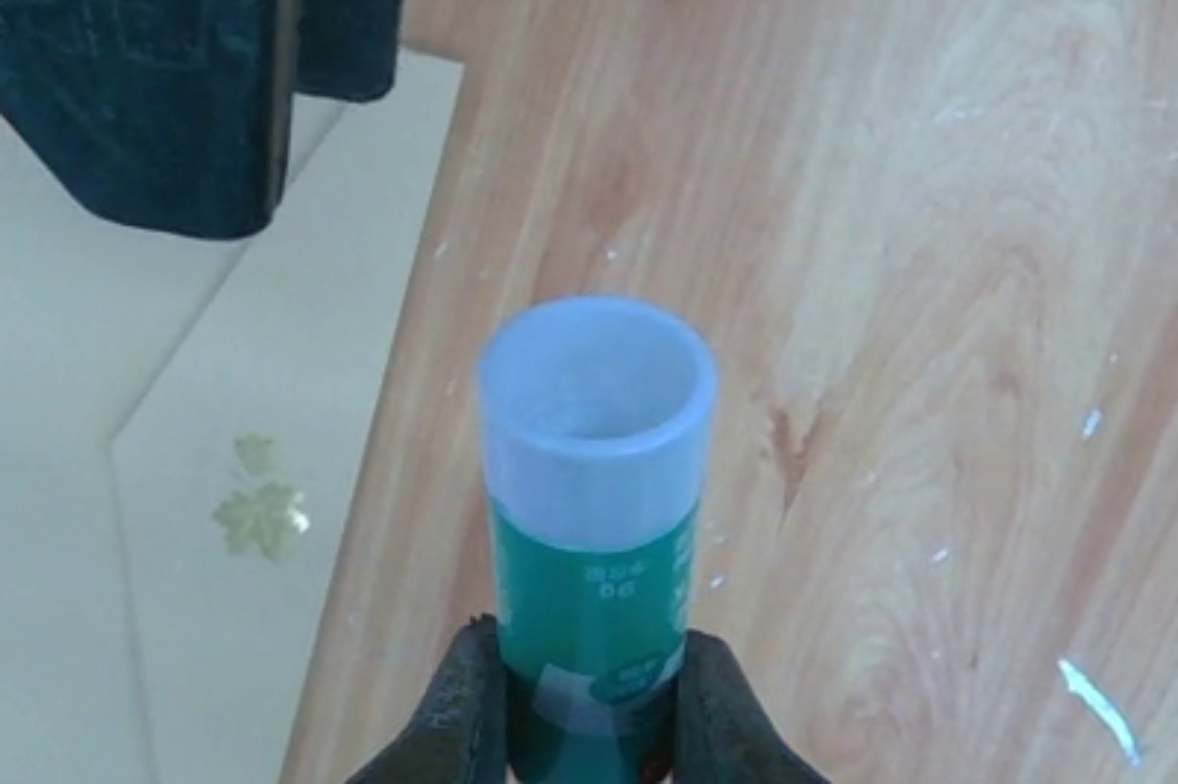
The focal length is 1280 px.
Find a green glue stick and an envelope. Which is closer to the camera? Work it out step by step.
Green glue stick: pixel (594, 368), depth ≈ 10.3 cm
Envelope: pixel (163, 365), depth ≈ 31.1 cm
Compare the depths: 10.3 < 31.1
Closer to the camera: green glue stick
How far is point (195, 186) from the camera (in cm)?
8.5
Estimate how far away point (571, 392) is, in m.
0.102
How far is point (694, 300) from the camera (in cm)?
30.1
